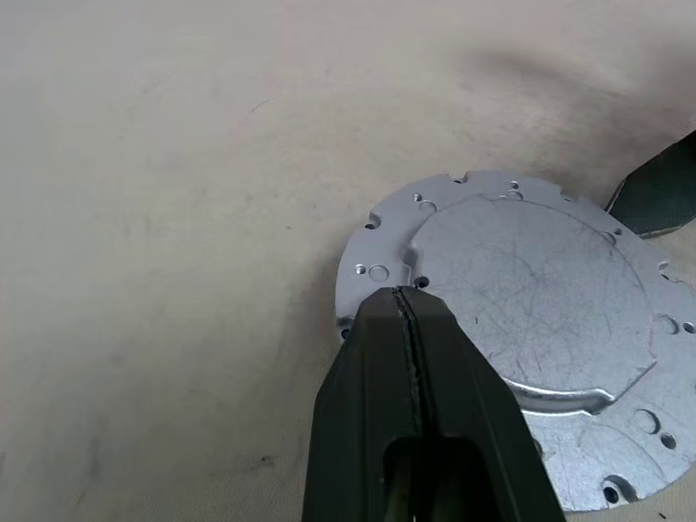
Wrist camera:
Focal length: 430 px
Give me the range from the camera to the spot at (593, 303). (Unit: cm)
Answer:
10.4 cm.
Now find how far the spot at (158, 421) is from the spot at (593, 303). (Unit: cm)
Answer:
11.5 cm.
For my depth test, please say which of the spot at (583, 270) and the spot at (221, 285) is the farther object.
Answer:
The spot at (221, 285).
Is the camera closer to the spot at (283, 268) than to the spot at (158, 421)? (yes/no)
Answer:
No.
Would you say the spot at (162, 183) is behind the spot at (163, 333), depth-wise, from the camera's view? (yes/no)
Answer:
Yes.
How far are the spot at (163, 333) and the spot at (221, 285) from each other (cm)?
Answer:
2.3 cm.
